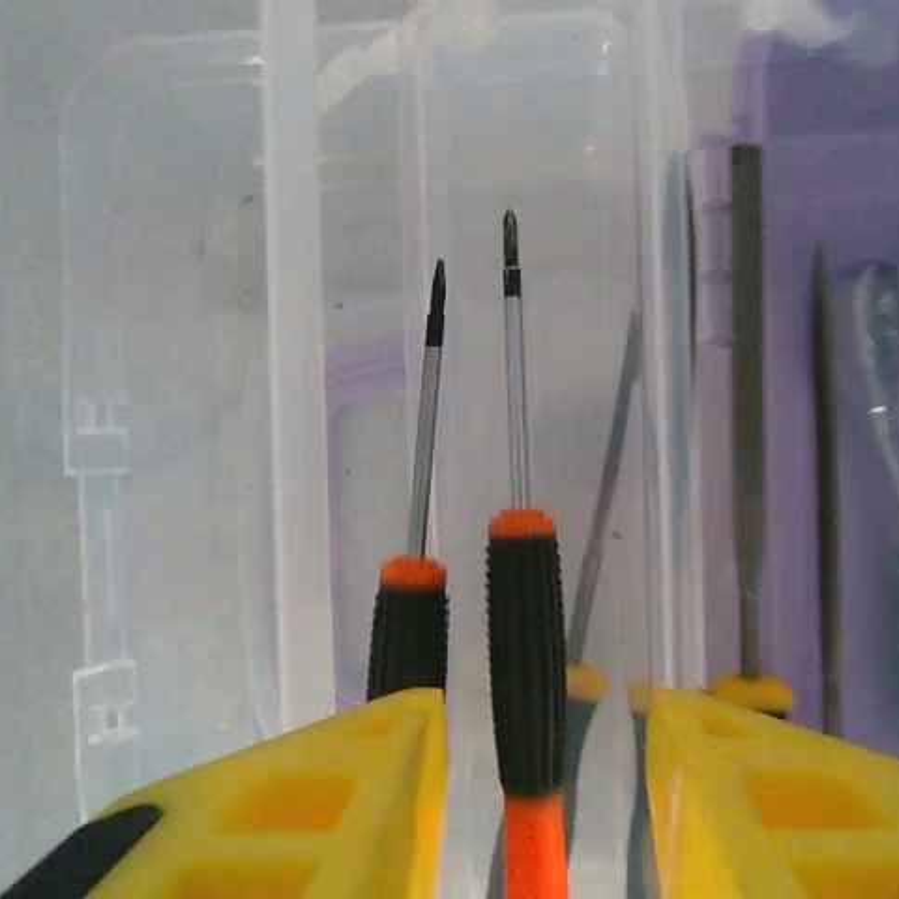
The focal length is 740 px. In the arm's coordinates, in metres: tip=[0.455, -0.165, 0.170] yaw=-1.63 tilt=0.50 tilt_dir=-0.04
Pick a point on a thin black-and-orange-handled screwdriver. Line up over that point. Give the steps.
Thin black-and-orange-handled screwdriver: pixel (525, 637)
Spot straight below the gripper: (548, 681)
Offset right in the picture ≈ -0.003 m
Offset up in the picture ≈ 0.008 m
Picture right, in the arm's axes = (cos(yaw), sin(yaw)) = (cos(-1.63), sin(-1.63)) = (-0.059, -0.998)
Picture up, in the arm's axes = (-sin(yaw), cos(yaw)) = (0.998, -0.059)
Move = offset right * picture right + offset up * picture up = -0.003 * (-0.059, -0.998) + 0.008 * (0.998, -0.059) = (0.008, 0.003) m
Goal = tip + move = (0.455, -0.165) + (0.008, 0.003) = (0.463, -0.162) m
Distance to move = sqrt(0.008^2 + 0.003^2) = 0.009 m
Lined up to begin with (within 0.02 m)? 0.009 < 0.02, so yes
